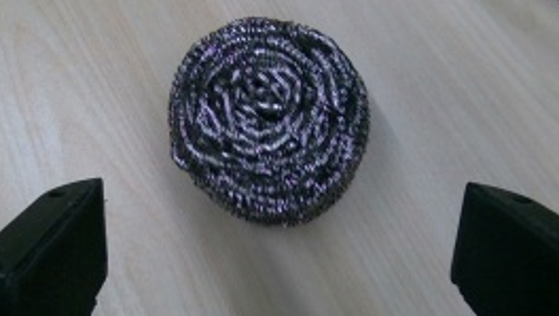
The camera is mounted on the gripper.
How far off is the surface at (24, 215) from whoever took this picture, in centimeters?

That's 7.5 cm.

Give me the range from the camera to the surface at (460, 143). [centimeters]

16.5 cm.

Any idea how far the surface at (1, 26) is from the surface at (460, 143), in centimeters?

Best guess: 17.3 cm.

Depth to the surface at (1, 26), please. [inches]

The surface at (1, 26) sits about 6.5 in away.

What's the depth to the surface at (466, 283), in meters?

I'd say 0.095 m.

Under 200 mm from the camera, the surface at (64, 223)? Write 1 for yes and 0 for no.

1

